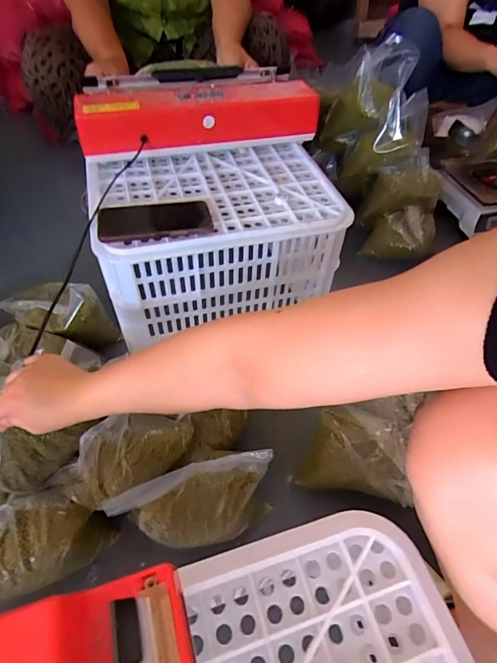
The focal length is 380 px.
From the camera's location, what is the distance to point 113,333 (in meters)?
0.804

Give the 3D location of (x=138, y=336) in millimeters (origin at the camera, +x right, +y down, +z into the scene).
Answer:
(-199, 9, 685)

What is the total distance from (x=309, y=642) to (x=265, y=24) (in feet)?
3.580

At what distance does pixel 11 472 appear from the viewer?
0.494 meters

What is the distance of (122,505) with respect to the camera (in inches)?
20.26

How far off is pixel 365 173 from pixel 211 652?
1.068m

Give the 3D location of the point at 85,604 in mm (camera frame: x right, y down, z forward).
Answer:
(-99, 166, 230)

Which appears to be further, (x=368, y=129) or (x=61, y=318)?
(x=368, y=129)

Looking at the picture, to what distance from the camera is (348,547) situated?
323mm

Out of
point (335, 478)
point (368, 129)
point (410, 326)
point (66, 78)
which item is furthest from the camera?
point (368, 129)

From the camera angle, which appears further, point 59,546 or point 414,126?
point 414,126

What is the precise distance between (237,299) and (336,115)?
0.706 m

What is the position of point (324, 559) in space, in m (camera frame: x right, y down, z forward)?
(0.064, 0.190, 0.317)

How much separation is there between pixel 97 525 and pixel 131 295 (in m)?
0.361

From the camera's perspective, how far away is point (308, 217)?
1.993 feet

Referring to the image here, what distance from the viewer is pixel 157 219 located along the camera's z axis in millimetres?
604

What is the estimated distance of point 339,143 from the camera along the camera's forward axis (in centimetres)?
107.3

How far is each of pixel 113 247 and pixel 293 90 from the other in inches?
17.64

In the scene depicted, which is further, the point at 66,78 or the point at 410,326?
the point at 66,78

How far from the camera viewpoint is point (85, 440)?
20.92 inches

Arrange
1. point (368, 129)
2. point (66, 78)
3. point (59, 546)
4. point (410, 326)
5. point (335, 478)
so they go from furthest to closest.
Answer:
point (368, 129) → point (66, 78) → point (335, 478) → point (59, 546) → point (410, 326)

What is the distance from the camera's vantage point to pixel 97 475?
1.726 ft

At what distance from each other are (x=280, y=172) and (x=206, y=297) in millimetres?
274
